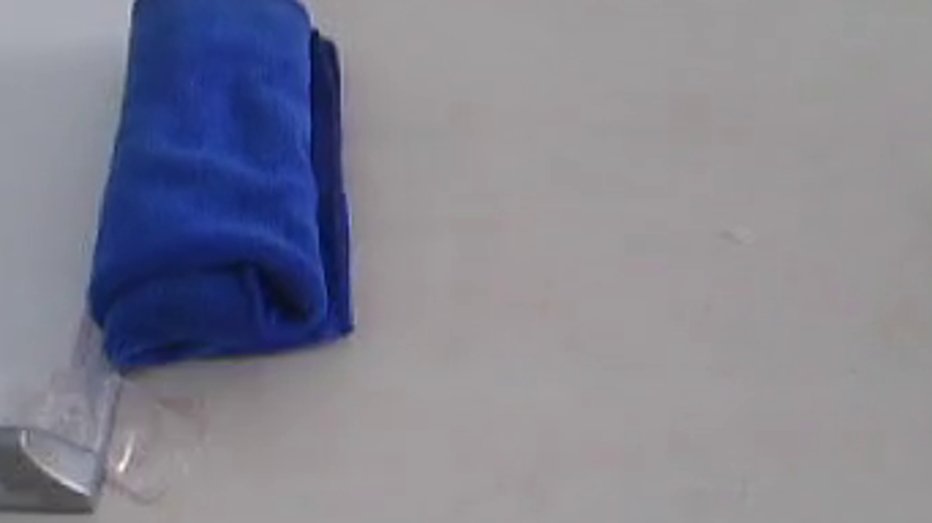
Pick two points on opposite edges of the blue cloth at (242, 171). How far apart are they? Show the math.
Physical size ~ 7.9 cm
Opposite edges: (109, 175), (343, 168)
Size in pixels = sqrt((343 - 109)**2 + (175 - 168)**2) = 234 px
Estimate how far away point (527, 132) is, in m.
0.467
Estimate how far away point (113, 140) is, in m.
0.487
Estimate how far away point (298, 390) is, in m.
0.406
